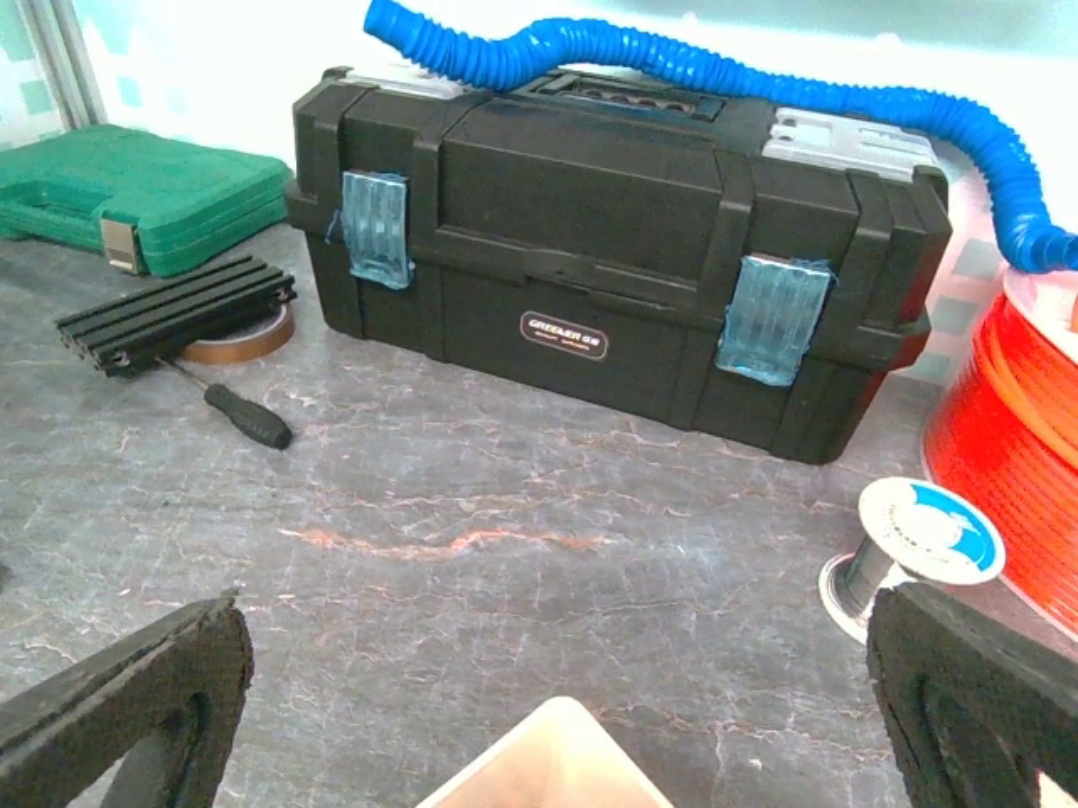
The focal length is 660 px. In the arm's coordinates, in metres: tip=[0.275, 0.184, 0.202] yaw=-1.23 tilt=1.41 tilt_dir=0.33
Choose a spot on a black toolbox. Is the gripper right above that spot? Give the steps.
Black toolbox: at (607, 270)
Spot straight below the gripper: below the picture
Gap right in the picture ≈ 0.041 m
Gap up in the picture ≈ 0.296 m
Picture right, in the arm's axes = (cos(yaw), sin(yaw)) = (cos(-1.23), sin(-1.23)) = (0.334, -0.942)
Picture up, in the arm's axes = (-sin(yaw), cos(yaw)) = (0.942, 0.334)
Move = gap right × picture right + gap up × picture up = 0.041 × (0.334, -0.942) + 0.296 × (0.942, 0.334) = (0.293, 0.060) m
Target = tip + move = (0.275, 0.184) + (0.293, 0.060) = (0.568, 0.244) m
Distance to move = √(0.293² + 0.060²) = 0.299 m
Lined up (within 0.02 m)? 0.299 ≥ 0.02, so no
